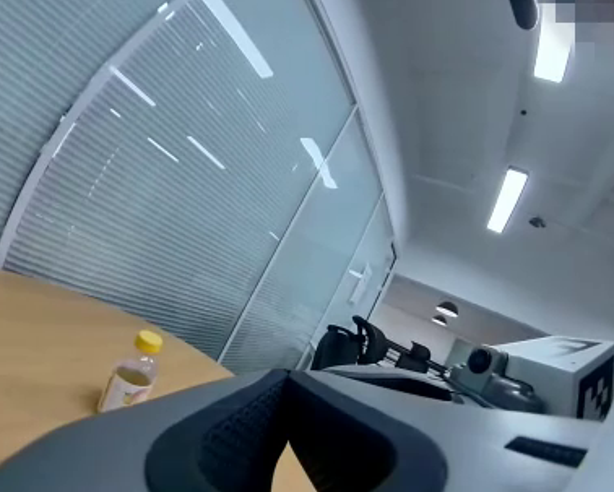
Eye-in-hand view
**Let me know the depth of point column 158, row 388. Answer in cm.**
44.3cm

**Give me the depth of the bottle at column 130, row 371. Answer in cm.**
29.2cm

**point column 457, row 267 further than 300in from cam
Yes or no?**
no

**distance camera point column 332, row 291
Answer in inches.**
88.7in

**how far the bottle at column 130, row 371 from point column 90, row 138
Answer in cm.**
67.0cm

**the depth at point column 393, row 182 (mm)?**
2650mm

